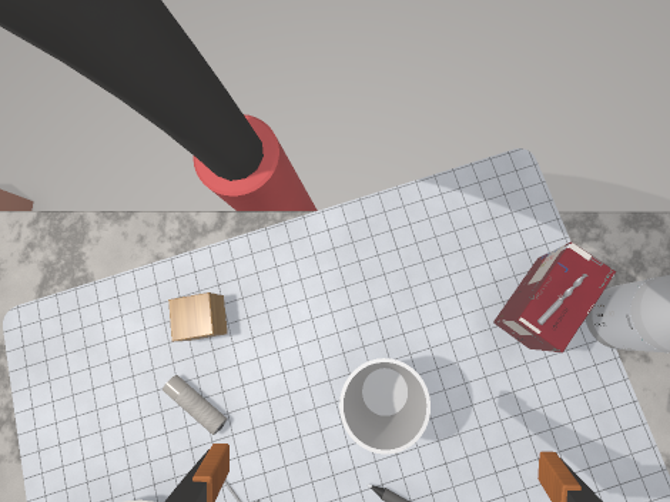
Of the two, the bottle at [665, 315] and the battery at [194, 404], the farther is the battery.
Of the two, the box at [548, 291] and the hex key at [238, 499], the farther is the hex key.
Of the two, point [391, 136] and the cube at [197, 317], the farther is point [391, 136].
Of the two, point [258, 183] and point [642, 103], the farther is point [642, 103].
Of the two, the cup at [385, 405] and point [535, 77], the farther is point [535, 77].
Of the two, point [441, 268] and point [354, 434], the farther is point [441, 268].
